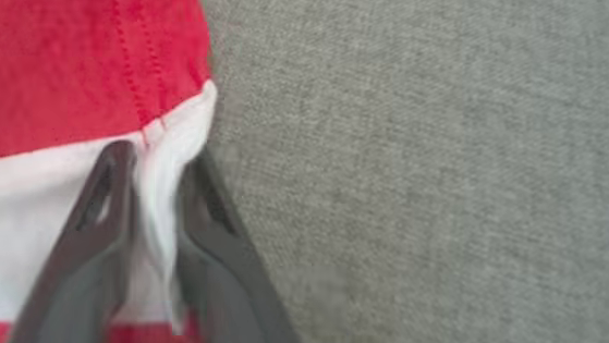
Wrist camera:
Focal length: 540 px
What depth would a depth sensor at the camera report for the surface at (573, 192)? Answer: Roughly 11.4 cm.
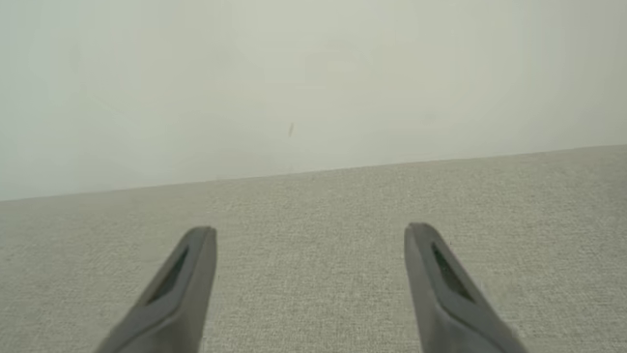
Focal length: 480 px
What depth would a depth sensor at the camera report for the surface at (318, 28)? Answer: Roughly 58.8 cm.
